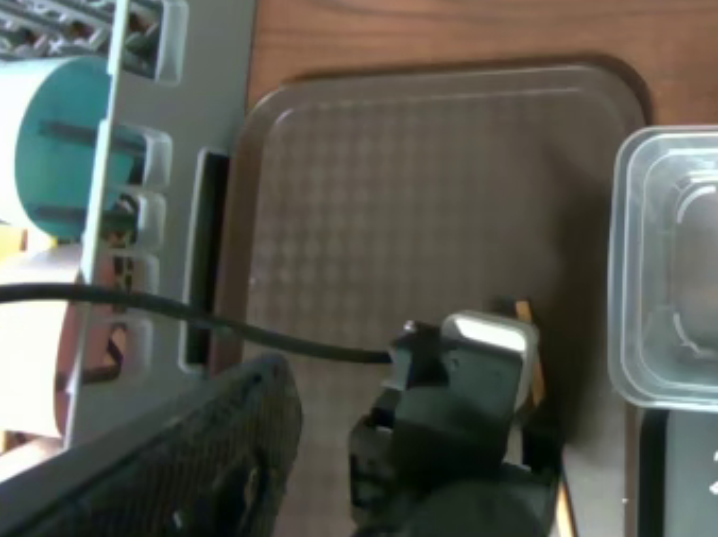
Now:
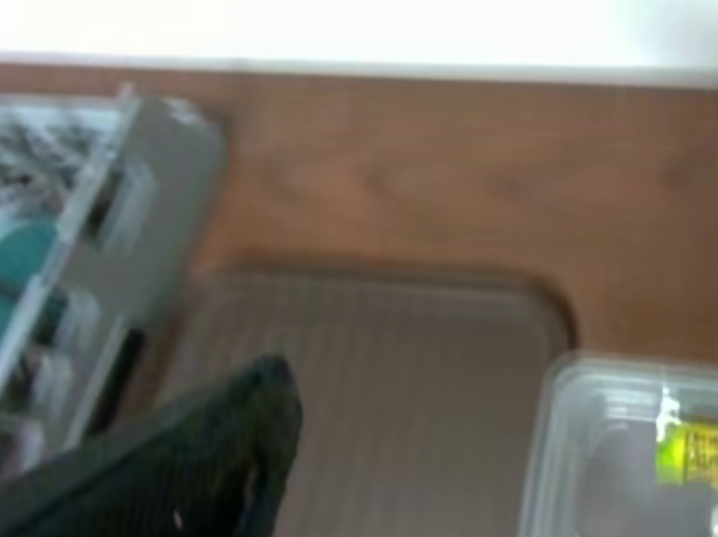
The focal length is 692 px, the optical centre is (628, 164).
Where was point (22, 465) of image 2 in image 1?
[150, 288]
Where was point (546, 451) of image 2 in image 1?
[625, 228]
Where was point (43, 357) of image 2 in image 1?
[137, 194]
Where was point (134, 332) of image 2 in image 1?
[214, 157]
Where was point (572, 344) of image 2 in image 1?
[647, 119]
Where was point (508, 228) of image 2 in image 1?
[561, 3]
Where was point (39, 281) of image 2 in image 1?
[103, 120]
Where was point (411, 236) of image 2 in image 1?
[460, 28]
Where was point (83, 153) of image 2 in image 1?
out of view
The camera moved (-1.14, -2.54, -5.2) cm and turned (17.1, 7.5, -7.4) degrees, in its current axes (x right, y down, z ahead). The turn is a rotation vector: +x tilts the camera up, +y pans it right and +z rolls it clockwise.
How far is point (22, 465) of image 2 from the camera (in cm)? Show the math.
Match in image 1: (150, 288)
Lens distortion: too large to triangulate
Depth ≈ 40.9 cm
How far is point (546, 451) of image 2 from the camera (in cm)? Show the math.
Match in image 1: (625, 228)
Lens distortion: small
Corrected for the turn = (625, 228) rotated by (-17.1, -7.5, 7.4) degrees = (506, 443)
Shift in x = 506 − 546 = -40 px
Pixels from centre = 506 − 628 = -122 px
Depth = (focal length × move right − pixels from centre × move ahead) ÷ shift = (692 × (-1.14) − (-122) × (-5.2)) ÷ (-40) = (-788.88 − 634.4) ÷ (-40) = -1423.28 ÷ (-40) = 35.6 cm
